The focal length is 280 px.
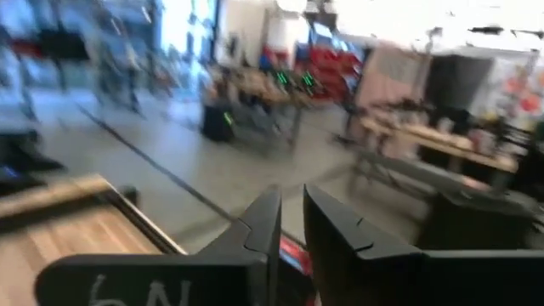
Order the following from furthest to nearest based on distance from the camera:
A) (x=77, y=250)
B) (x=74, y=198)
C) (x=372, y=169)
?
(x=372, y=169) → (x=74, y=198) → (x=77, y=250)

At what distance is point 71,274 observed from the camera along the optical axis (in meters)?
0.035

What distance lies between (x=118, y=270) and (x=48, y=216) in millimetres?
489

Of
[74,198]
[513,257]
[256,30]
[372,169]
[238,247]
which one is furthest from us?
[256,30]

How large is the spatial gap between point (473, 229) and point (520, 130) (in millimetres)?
852

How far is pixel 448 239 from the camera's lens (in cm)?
192.5

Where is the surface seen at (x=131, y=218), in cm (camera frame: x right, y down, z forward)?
(-22.6, 10.8, 44.5)

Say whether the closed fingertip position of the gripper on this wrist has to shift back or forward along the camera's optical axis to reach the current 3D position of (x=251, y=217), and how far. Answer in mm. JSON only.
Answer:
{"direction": "back", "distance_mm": 33}

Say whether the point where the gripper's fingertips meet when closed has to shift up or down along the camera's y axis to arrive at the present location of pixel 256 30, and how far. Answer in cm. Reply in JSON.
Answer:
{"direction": "up", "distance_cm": 161.8}

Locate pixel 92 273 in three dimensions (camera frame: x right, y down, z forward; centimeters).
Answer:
(-2.3, 1.6, 3.5)

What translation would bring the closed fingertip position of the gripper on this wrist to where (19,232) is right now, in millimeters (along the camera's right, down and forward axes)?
(-360, 93, 272)

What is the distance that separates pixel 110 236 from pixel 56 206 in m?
0.094

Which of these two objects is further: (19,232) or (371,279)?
(19,232)

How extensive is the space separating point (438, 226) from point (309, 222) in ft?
7.452

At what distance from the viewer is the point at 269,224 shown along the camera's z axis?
2.82 inches

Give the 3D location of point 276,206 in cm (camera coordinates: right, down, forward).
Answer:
(0.2, 1.6, 8.3)

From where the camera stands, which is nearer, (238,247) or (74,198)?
(238,247)

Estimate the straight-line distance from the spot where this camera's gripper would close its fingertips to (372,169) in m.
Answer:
3.084

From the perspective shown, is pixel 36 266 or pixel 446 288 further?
pixel 36 266

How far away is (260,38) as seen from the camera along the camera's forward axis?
12.030ft

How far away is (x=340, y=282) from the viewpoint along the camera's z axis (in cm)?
6.7

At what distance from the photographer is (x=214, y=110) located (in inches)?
123.22

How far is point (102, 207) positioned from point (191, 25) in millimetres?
3918

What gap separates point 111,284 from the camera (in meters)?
0.036

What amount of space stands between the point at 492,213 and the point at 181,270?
2324 millimetres

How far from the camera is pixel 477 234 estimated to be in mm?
1869

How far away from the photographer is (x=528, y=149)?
79.22 inches
